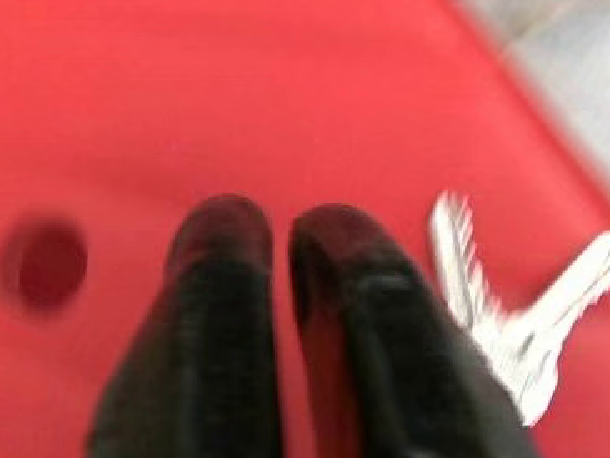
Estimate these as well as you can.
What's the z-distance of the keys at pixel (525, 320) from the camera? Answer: 14.0 cm
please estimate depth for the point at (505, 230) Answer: 14.5 cm
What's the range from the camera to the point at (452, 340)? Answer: 6.6 cm
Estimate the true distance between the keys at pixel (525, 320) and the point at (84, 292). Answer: 11.1 cm
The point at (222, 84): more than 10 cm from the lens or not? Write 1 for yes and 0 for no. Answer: 1
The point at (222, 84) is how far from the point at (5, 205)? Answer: 7.5 cm
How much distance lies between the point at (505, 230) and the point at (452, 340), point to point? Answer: 8.4 cm
